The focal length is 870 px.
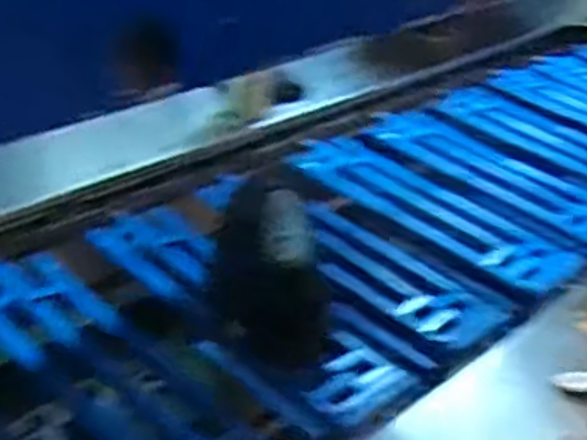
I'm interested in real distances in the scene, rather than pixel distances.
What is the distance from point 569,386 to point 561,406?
0.021 metres

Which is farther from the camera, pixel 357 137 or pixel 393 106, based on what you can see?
pixel 393 106

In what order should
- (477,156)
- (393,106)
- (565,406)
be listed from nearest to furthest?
(565,406), (477,156), (393,106)

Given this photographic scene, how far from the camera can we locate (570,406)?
68.7 cm

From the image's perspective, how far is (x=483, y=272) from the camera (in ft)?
2.929

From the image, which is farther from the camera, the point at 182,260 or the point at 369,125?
the point at 369,125

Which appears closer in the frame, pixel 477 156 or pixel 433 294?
pixel 433 294

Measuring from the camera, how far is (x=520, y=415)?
0.681 meters

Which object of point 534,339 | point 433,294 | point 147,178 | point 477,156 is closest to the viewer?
point 534,339

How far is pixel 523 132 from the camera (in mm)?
1172

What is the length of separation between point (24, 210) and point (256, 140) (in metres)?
0.305

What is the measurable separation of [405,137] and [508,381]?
50.8 centimetres

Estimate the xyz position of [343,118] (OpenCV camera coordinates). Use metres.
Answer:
(0.069, -0.139, 1.190)

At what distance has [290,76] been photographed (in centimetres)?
115.1

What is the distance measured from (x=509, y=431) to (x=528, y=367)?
0.079m

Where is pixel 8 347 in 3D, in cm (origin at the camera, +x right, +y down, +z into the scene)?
(-25.5, 11.5, 80.6)

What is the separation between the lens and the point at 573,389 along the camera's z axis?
695mm

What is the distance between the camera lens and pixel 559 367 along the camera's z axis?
0.730 m

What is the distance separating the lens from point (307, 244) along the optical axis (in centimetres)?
77.8

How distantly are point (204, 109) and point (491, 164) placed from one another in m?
0.373

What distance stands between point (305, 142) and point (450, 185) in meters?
0.193

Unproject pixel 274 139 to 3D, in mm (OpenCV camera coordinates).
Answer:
(-23, -104, 1120)

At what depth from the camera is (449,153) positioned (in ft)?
3.719
